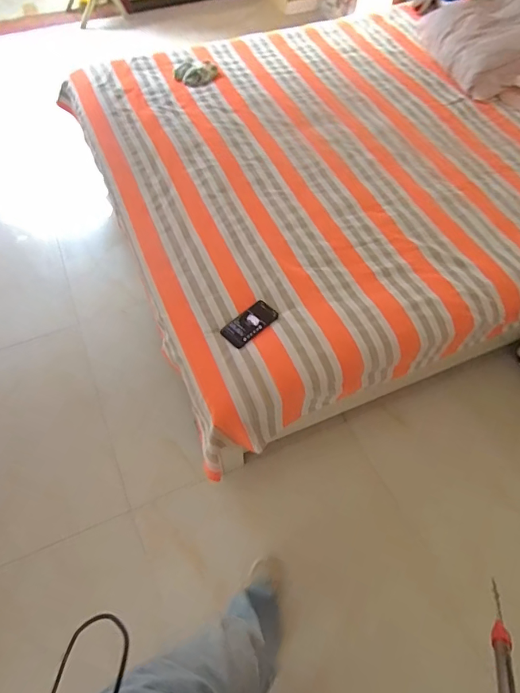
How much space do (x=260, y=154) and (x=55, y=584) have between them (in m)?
1.466

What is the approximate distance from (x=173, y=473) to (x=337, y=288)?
2.513 ft

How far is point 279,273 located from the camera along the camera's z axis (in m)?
1.255

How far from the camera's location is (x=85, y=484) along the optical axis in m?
1.452

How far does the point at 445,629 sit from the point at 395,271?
38.39 inches

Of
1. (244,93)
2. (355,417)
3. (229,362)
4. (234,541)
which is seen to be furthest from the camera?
(244,93)

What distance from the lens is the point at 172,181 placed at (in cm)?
144.9

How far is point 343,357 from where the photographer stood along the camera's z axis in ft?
3.891

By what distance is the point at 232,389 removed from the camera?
1.065 metres

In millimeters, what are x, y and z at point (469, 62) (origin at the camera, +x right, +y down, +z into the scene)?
(772, -1045, 1621)

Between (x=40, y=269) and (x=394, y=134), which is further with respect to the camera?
(x=40, y=269)

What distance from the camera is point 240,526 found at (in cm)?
127.6

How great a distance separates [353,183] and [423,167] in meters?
0.239

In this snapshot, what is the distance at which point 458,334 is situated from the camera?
4.033 ft

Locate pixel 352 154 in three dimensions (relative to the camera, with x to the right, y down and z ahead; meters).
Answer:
(0.327, -0.678, 1.556)

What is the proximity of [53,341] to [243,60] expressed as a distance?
136.8cm

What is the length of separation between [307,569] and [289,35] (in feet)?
6.862

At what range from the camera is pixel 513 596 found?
125.7 cm

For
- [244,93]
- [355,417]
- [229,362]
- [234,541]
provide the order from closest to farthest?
[229,362] < [234,541] < [355,417] < [244,93]

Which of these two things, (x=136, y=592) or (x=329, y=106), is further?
(x=329, y=106)

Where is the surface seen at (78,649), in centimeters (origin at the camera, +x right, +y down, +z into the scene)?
(-35.5, 59.3, 86.1)

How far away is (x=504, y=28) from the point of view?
1557 millimetres

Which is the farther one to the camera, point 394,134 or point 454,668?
point 394,134
